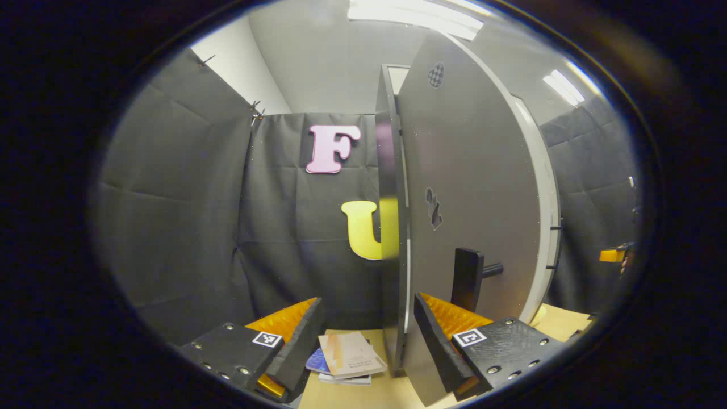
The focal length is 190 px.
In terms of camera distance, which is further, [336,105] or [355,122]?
[336,105]

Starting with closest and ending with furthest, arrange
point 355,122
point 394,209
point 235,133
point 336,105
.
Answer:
point 394,209
point 235,133
point 355,122
point 336,105

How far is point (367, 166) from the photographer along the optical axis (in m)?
0.957

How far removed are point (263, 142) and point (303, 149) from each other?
24.9 centimetres

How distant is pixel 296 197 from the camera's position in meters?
0.851

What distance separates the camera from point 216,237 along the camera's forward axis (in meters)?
0.569

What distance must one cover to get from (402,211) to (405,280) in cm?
16.8

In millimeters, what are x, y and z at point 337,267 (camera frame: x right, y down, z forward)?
(-127, 327, 834)

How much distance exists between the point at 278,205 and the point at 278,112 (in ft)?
5.722

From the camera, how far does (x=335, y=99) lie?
6.769 ft

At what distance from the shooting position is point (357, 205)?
914 mm

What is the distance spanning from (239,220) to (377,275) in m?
0.754

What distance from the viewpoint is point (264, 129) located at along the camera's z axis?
877 mm

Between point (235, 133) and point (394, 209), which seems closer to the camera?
point (394, 209)

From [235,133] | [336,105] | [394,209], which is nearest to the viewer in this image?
[394,209]

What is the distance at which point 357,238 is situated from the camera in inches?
34.69

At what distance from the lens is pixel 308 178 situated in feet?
2.903

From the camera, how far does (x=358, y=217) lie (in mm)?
903

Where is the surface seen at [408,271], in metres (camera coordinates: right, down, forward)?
(0.095, 0.153, 0.357)

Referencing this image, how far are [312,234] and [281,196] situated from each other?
0.266 m

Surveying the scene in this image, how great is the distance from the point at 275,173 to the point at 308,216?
1.014 feet

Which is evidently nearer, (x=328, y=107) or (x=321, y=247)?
(x=321, y=247)

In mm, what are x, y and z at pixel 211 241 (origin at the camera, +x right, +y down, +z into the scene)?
(-619, 156, 537)
